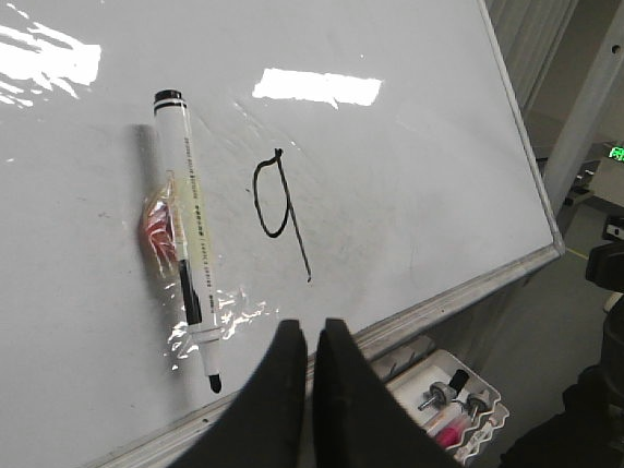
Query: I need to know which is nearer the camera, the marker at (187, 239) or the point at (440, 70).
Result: marker at (187, 239)
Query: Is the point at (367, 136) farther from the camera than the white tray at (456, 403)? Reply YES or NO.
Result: NO
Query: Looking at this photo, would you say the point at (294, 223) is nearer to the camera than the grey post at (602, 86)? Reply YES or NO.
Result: YES
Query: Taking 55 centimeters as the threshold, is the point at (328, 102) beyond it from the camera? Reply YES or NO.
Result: NO
